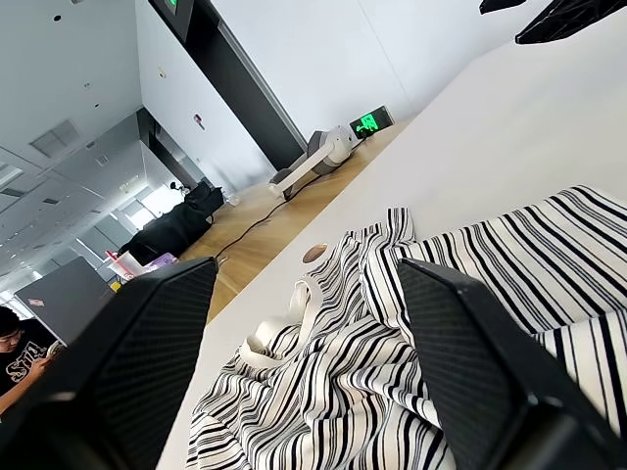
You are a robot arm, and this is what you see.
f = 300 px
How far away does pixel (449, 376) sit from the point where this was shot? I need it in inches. About 2.8 in.
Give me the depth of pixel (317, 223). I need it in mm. 573 mm or so.
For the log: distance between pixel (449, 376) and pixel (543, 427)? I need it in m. 0.025 m or so.
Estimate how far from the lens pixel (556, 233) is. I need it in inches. Estimated at 8.8 in.
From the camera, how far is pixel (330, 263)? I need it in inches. I'd say 15.7 in.
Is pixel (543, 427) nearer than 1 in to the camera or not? no
